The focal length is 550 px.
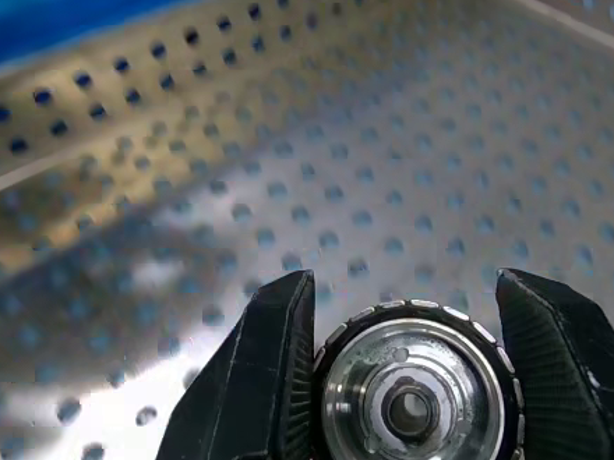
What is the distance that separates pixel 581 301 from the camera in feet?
0.259

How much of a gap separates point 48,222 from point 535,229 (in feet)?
0.564

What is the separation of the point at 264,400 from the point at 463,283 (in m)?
0.125

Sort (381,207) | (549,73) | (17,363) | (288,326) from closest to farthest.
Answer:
(288,326), (17,363), (381,207), (549,73)

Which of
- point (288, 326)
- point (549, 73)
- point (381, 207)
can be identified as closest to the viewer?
point (288, 326)

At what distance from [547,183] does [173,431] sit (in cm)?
17.9

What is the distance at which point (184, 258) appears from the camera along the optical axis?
0.188 m

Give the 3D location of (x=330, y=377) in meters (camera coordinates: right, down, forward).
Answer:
(0.004, 0.024, 0.090)

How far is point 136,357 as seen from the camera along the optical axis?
0.538 feet

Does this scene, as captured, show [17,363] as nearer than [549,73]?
Yes

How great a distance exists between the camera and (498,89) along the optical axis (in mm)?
238

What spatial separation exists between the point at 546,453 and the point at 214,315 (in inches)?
4.58

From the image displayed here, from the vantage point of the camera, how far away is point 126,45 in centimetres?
20.8

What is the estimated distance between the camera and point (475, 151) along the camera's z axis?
21.5cm

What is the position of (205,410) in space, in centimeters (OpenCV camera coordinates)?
(-1.2, 2.1, 6.6)

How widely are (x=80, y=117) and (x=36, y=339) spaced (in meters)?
0.088

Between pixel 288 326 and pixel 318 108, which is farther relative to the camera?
pixel 318 108

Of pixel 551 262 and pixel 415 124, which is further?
pixel 415 124

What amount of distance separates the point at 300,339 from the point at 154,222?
0.428 feet

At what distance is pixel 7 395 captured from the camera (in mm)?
158

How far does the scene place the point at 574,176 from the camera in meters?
0.204

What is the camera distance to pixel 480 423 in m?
0.082

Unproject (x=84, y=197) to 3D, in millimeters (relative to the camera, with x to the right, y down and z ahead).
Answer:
(-81, -12, 206)
